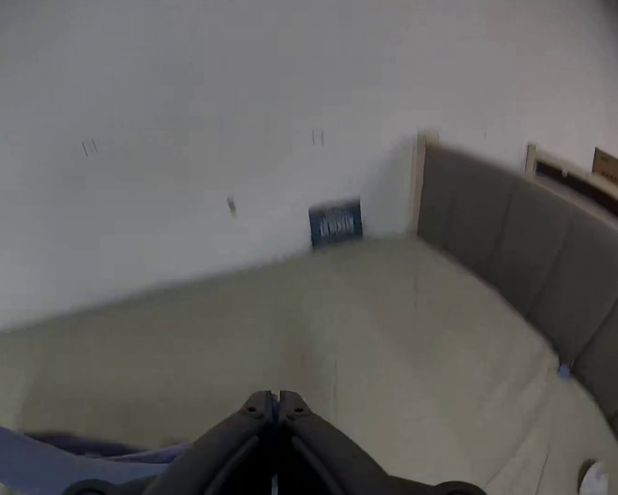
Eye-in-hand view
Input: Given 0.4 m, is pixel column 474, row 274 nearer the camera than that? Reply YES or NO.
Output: NO
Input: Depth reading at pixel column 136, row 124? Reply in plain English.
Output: Depth: 0.520 m.
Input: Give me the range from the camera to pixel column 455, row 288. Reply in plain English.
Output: That's 0.552 m.
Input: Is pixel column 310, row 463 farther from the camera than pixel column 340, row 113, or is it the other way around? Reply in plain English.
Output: Pixel column 340, row 113 is deeper.
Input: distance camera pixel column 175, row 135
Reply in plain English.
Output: 0.569 m, roughly.
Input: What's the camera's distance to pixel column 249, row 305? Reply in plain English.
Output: Pixel column 249, row 305 sits about 0.569 m away.
